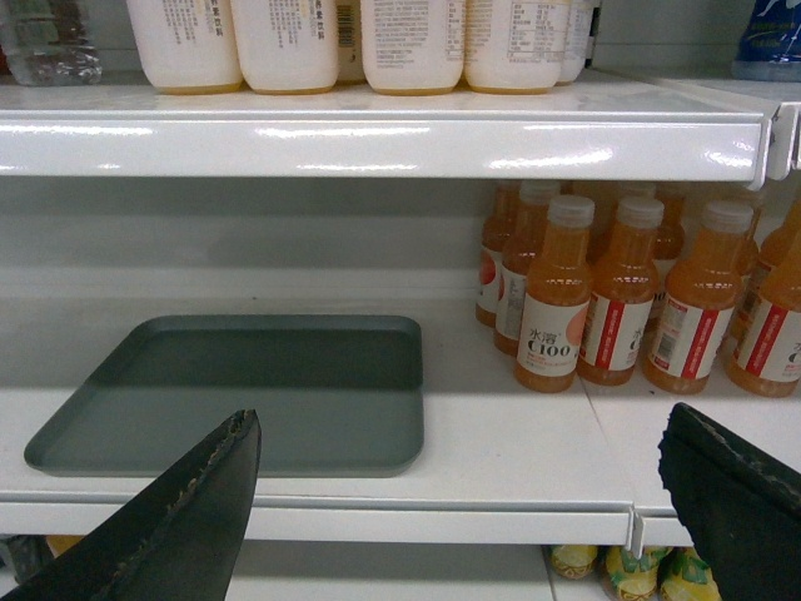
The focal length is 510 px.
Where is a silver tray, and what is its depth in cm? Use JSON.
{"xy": [252, 390], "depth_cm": 52.7}
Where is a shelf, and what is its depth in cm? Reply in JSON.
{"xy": [526, 438], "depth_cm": 46.5}
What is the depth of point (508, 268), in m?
0.538
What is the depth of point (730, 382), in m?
0.537
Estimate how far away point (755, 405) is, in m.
0.507
